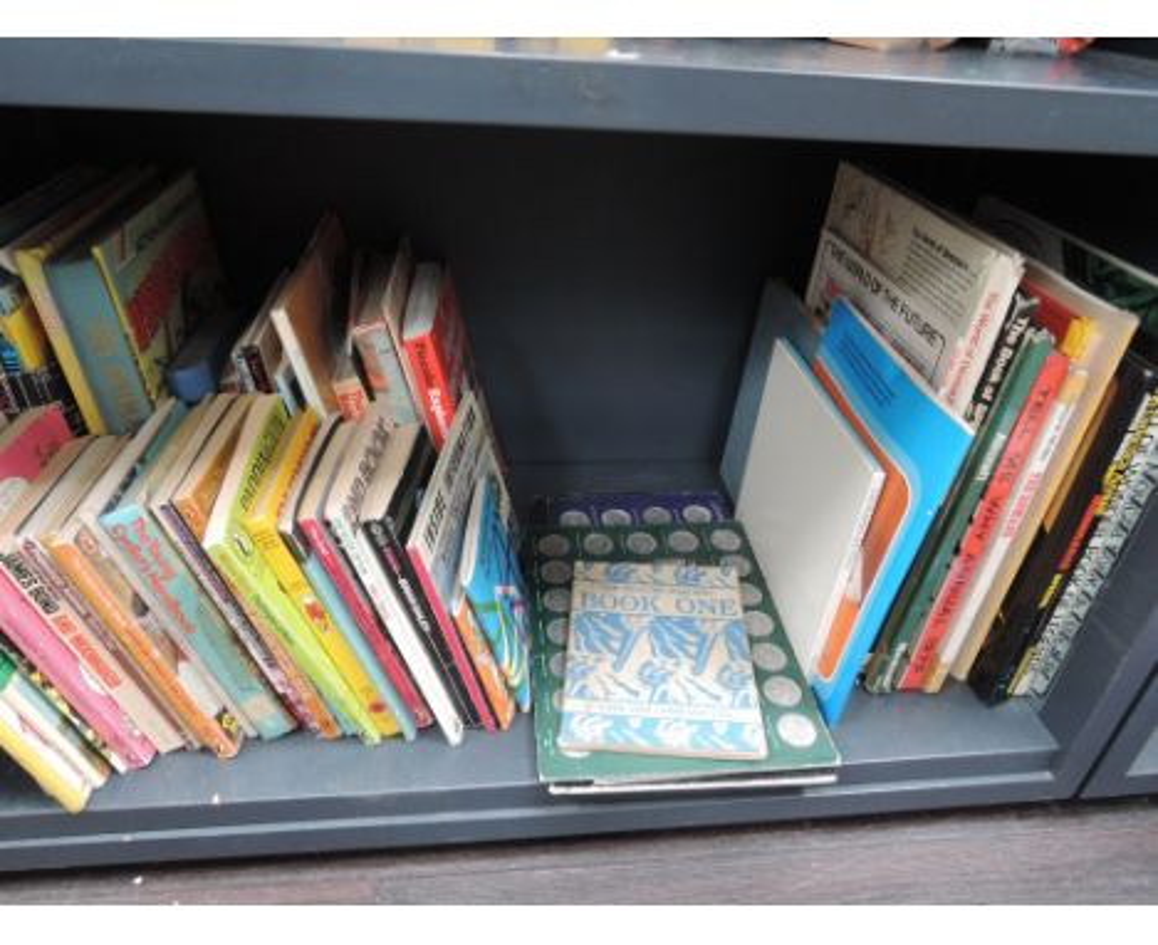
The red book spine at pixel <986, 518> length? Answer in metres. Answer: 0.239 m.
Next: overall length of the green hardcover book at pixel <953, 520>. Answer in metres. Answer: 0.266 m.
